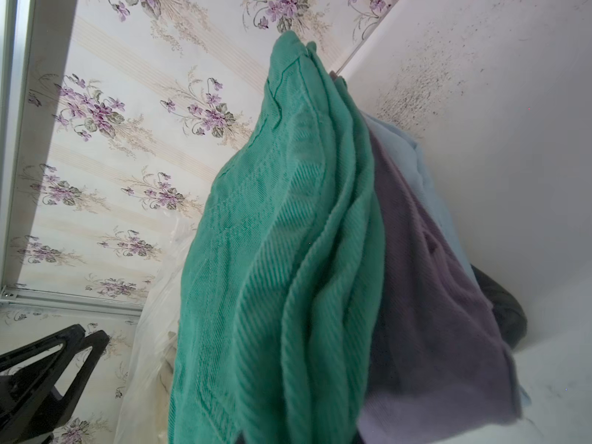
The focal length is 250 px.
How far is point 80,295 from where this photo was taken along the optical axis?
2.661 ft

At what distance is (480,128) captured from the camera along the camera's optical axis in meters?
0.22

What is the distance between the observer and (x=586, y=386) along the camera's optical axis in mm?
136

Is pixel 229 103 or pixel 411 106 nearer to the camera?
pixel 411 106

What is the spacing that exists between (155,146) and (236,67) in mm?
226

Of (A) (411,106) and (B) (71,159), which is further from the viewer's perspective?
(B) (71,159)

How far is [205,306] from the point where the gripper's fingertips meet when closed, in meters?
0.11

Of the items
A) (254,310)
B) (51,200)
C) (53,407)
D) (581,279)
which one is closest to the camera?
(254,310)

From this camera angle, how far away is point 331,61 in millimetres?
448

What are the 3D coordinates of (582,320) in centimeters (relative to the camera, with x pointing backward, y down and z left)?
(-14.4, 5.4, -16.7)

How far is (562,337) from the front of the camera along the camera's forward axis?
148 mm

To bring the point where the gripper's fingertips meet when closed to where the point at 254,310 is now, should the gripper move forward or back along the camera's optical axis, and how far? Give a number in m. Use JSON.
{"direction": "back", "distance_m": 0.021}

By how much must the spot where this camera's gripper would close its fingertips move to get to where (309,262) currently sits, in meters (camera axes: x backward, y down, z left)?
(0.014, -0.038, -0.003)

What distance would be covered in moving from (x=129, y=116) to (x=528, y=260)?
0.59 metres

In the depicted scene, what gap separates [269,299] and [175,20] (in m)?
0.47

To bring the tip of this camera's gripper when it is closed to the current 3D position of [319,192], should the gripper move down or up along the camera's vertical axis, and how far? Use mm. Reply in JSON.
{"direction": "up", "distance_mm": 61}

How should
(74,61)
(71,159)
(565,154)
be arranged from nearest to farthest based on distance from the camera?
1. (565,154)
2. (74,61)
3. (71,159)

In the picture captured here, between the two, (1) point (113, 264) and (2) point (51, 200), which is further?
(1) point (113, 264)

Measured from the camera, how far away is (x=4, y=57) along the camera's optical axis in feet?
1.11

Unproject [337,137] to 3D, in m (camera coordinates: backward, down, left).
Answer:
(-0.123, -0.039, -0.021)

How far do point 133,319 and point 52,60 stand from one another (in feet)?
2.57

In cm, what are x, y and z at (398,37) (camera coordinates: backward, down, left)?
(-33.6, -23.3, -14.0)

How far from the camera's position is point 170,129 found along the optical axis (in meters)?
0.49

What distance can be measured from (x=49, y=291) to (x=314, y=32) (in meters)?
0.99

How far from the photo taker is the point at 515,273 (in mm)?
173

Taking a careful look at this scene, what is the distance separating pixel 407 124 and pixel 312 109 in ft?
0.64

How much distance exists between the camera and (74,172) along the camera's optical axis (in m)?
0.52
